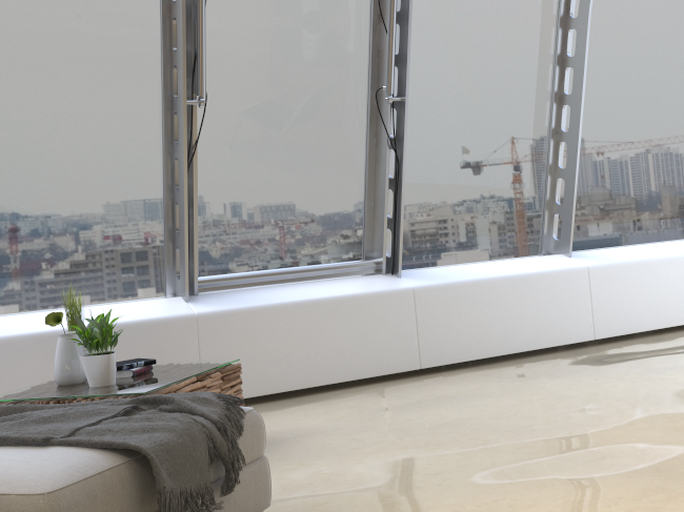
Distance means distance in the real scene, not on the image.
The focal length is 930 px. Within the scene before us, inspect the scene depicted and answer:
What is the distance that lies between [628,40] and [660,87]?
21.8 inches

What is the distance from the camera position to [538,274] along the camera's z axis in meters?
6.99

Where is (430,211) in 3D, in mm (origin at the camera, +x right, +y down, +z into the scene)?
(680, -337, 7097)

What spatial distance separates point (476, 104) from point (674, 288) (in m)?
2.28

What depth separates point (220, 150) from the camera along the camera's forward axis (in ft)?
20.7

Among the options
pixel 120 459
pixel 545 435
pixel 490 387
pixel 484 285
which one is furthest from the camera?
pixel 484 285

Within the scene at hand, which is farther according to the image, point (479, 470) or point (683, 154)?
point (683, 154)

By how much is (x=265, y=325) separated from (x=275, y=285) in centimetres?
54

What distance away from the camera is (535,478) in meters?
3.69

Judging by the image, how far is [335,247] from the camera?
6.85 meters

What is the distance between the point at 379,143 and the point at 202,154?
126 cm

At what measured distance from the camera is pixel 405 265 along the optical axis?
713 centimetres

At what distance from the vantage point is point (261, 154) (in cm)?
643

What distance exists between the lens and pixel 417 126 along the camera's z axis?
685 cm

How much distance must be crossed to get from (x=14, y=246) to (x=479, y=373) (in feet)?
10.3

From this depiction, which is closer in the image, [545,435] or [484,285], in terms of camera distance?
[545,435]

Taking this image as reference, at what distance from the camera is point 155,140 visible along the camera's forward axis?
612 centimetres

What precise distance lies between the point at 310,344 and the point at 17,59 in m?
2.54

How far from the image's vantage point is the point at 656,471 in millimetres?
3596

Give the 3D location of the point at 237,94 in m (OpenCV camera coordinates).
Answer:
(-0.70, -1.08, 6.26)

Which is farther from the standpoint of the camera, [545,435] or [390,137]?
[390,137]

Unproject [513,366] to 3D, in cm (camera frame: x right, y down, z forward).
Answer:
(122, 79, 663)

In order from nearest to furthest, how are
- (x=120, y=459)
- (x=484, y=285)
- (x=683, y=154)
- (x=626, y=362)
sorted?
1. (x=120, y=459)
2. (x=626, y=362)
3. (x=484, y=285)
4. (x=683, y=154)
